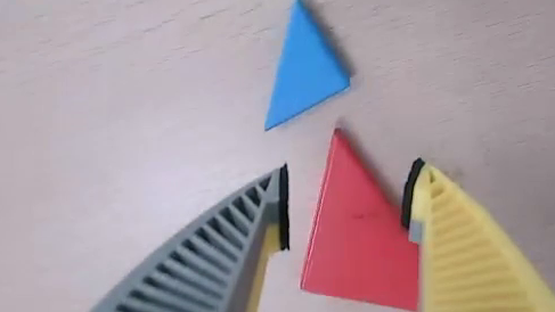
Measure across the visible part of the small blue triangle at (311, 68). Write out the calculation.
True size ≈ 2.5 cm
Endpoints: (279, 61), (350, 77)
Size in pixels = √((350 - 279)² + (77 - 61)²) = 73 px
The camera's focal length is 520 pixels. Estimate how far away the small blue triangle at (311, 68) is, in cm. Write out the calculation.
Depth = focal length × true size / size in pixels = 520 × 2.5 / 73 = 17.8 cm
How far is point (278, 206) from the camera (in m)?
0.113
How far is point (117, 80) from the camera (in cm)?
18.3
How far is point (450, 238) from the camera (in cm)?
10.2
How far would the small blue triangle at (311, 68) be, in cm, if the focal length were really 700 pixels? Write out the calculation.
Depth = focal length × true size / size in pixels = 700 × 2.5 / 73 = 24.0 cm
